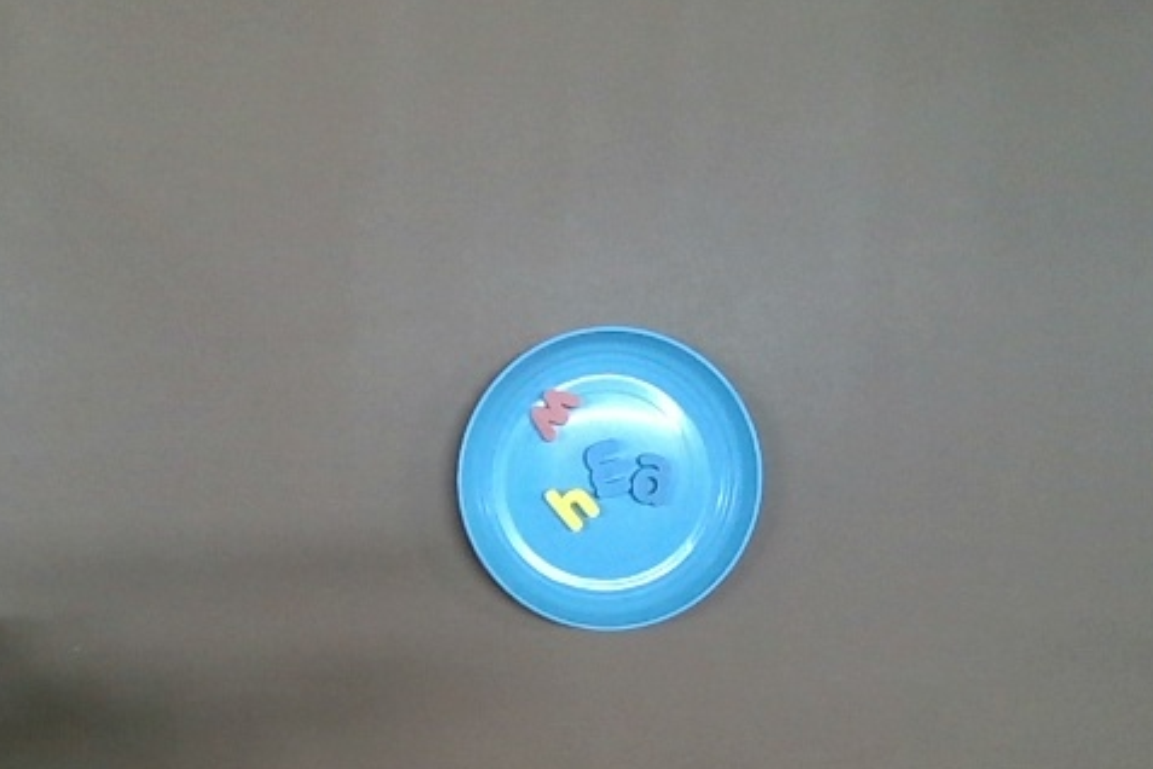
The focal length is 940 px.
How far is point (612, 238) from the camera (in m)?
0.62
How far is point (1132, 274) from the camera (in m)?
0.62
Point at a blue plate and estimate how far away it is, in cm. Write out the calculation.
Pixel: (607, 477)
Edges: (502, 585), (716, 371)
Span in the image = sqrt((716 - 502)**2 + (585 - 371)**2) = 303 px
True span ~ 19.6 cm
Depth = focal length * true span / span in the image = 940 * 19.6 / 303 = 60.8 cm
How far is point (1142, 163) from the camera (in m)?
0.61
